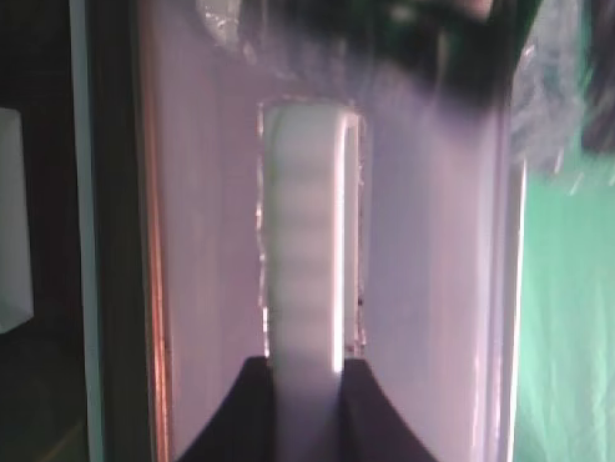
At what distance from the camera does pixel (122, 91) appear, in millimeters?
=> 278 millimeters
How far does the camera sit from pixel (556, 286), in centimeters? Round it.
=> 49 centimeters
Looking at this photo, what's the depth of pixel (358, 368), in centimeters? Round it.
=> 11 centimeters
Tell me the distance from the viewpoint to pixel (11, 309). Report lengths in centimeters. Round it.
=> 29 centimeters
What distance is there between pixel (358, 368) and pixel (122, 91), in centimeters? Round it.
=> 21 centimeters
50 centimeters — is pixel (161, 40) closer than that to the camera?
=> yes
